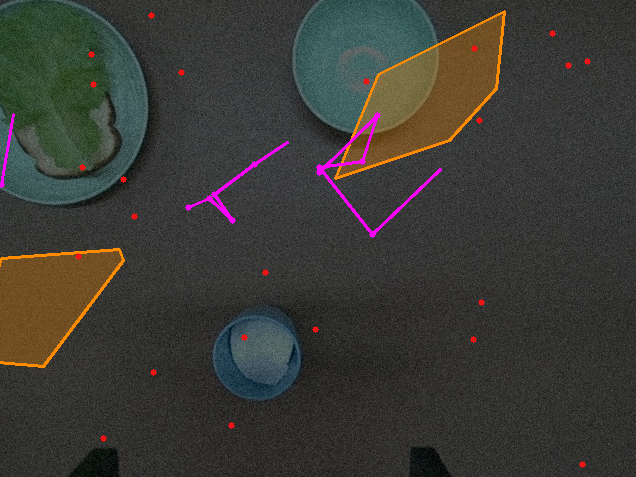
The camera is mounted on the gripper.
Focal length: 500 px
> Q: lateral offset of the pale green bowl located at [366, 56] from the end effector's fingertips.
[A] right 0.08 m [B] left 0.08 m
A
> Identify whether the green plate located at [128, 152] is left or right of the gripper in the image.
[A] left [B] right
A
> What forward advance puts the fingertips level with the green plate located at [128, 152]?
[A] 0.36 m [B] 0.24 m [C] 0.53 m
A
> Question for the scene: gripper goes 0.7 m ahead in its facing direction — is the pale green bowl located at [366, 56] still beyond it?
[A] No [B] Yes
A
